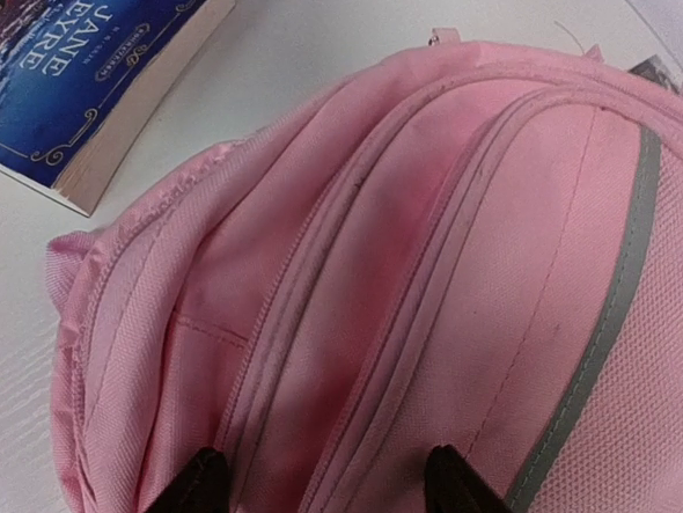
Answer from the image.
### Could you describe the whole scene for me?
A pink fabric backpack with zips and a grey strip fills most of the view, resting on a white surface. A blue book titled Jane Eyre lies in the upper left corner. Two dark gripper tips poke in at the bottom edge.

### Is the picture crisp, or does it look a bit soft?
A bit soft and grainy.

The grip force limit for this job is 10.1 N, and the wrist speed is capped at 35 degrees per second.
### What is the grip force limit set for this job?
The grip force limit is 10.1 N.

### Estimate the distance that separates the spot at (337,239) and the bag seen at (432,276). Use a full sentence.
The distance of the spot at (337,239) from the bag seen at (432,276) is about 0.025m.

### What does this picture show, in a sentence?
It shows a close view of a pink backpack on a white surface, with a blue copy of Jane Eyre beside it and dark gripper tips at the bottom.

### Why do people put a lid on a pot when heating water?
A lid keeps the heat in, so the water boils sooner.

